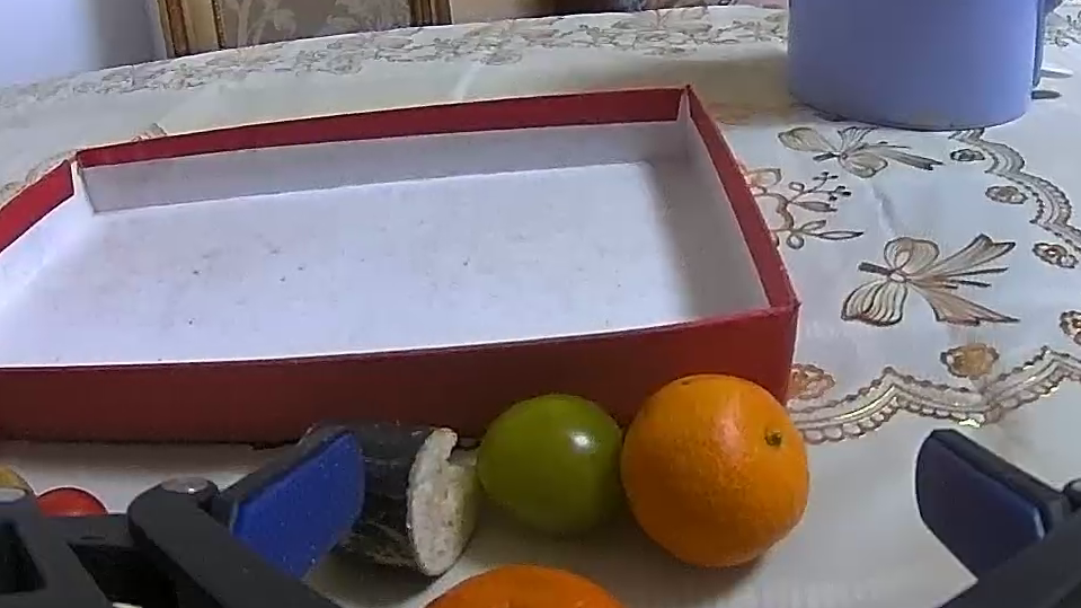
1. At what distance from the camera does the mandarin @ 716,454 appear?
It's roughly 16.5cm from the lens.
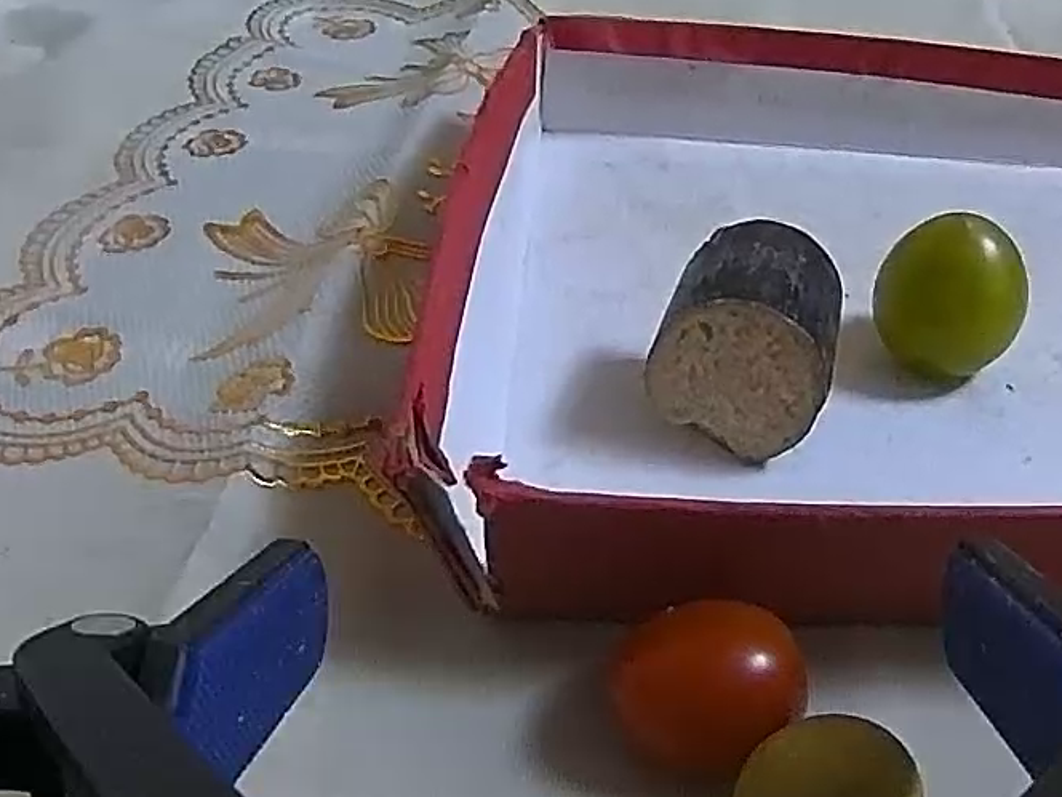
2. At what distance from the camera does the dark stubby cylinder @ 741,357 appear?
It's roughly 21.5cm from the lens.
